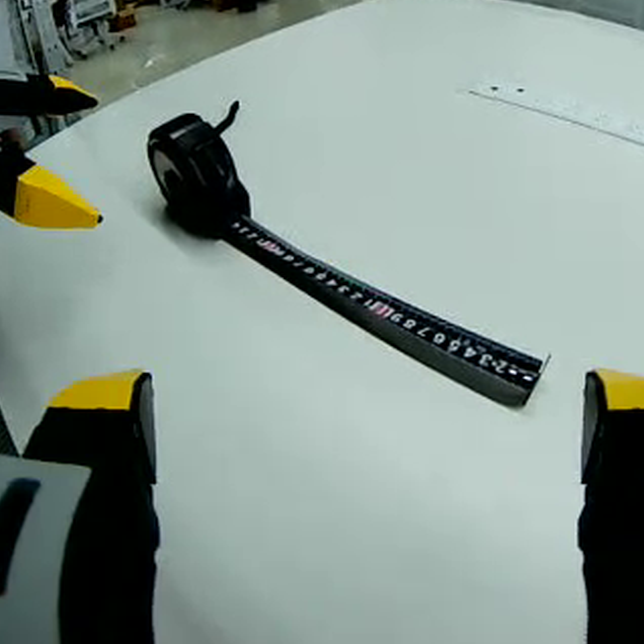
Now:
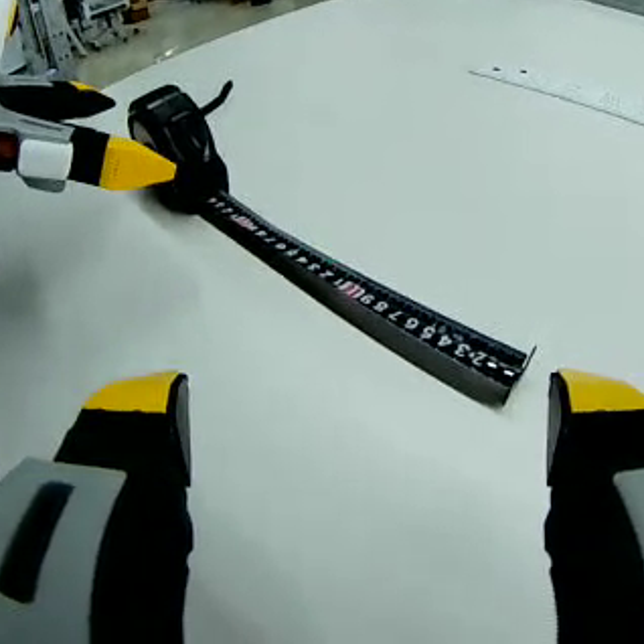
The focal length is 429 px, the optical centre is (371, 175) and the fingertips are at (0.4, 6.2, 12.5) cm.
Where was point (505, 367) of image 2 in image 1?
[524, 373]
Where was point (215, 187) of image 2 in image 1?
[237, 212]
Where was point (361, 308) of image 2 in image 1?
[390, 326]
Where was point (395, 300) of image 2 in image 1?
[422, 317]
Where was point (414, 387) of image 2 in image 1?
[439, 394]
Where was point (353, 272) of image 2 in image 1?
[381, 293]
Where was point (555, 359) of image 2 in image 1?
[565, 365]
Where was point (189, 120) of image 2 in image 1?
[213, 148]
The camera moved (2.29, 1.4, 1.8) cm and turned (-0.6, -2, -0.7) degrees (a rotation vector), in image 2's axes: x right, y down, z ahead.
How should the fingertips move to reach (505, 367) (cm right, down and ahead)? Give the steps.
In image 1: (524, 373)
Lens distortion: too large to triangulate
Depth ≈ 17.9 cm
Right of the camera ≈ 6.2 cm
Down from the camera ≈ 8.9 cm
From the fingertips = (right, down, depth) - fingertips = (6.2, 8.9, 17.9) - (0.4, 6.2, 12.5) = (5.8, 2.7, 5.4) cm
Between the fingers? no
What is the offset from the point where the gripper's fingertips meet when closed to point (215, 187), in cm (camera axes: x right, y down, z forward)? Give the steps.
In image 1: (237, 212)
Lens distortion: small
Corrected for the turn = (237, 212) rotated by (0.6, 2, 0.7) degrees = (253, 206)
Parallax in x = 253 - 215 = 38 px
Pixels from centre = 253 - 371 = -118 px
Depth = (focal length × move right - pixels from centre × move ahead) / parallax = (429 × 2.29 - (-118) × 1.8) / 38 = (982.41 - (-212.4)) / 38 = 1194.81 / 38 = 31.4 cm
Right of the camera ≈ -11.9 cm
Down from the camera ≈ 0.9 cm
From the fingertips = (right, down, depth) - fingertips = (-11.9, 0.9, 31.4) - (0.4, 6.2, 12.5) = (-12.3, -5.3, 18.9) cm
Between the fingers? no
